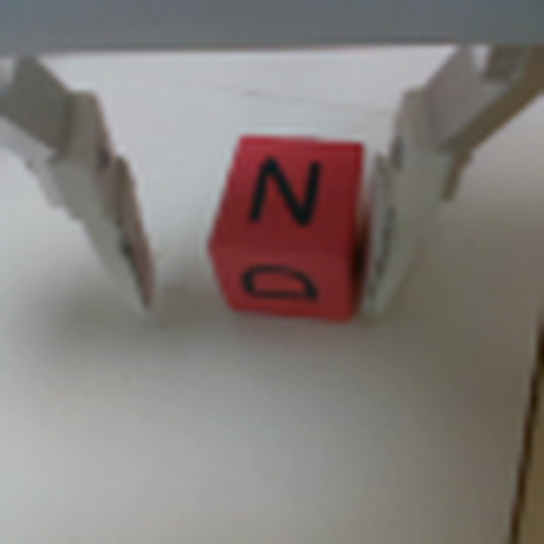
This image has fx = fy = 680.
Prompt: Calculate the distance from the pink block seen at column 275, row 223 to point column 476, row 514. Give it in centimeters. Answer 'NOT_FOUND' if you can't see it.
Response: About 8.0 centimetres, straight-line.

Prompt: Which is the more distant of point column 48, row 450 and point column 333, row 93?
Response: Point column 333, row 93.

